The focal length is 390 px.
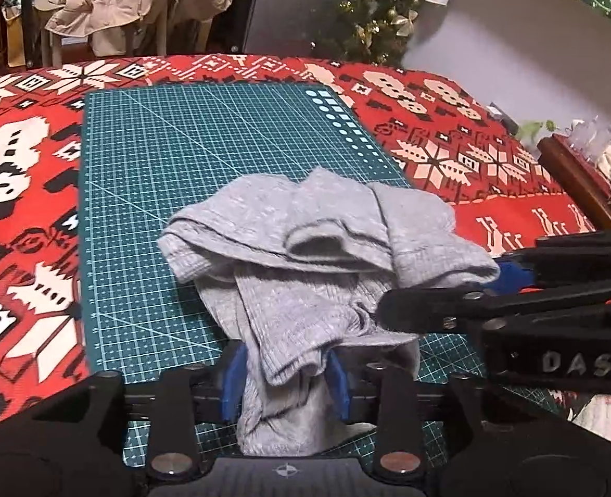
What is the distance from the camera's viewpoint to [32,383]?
0.535ft

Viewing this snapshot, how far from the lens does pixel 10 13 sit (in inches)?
41.60

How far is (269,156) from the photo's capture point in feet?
1.103

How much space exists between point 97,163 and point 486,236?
356mm

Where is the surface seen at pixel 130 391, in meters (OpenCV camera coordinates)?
(-0.045, 0.037, 0.088)

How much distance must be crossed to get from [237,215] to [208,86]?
0.893 feet

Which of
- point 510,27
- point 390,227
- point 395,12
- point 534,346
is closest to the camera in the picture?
point 534,346

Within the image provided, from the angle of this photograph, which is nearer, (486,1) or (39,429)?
(39,429)

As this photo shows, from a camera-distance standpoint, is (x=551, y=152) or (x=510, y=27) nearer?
(x=551, y=152)

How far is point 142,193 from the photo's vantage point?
0.887ft

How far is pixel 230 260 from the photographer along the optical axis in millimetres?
186

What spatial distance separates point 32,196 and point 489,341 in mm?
305

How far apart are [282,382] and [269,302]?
0.040m

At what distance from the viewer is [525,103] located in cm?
106.1

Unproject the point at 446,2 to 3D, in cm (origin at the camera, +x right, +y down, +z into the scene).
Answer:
(53.6, -91.9, 117.2)

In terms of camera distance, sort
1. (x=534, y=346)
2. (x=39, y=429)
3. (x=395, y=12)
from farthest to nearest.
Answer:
(x=395, y=12) → (x=534, y=346) → (x=39, y=429)

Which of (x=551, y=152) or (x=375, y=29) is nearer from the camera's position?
(x=551, y=152)

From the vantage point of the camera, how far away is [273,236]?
0.186 metres

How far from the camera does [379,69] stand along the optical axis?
57.6 centimetres

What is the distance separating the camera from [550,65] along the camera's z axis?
3.038 ft

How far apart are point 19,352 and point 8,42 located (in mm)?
1771

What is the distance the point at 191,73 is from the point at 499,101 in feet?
3.751

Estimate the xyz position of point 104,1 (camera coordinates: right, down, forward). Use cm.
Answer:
(-51.0, -64.9, 75.6)
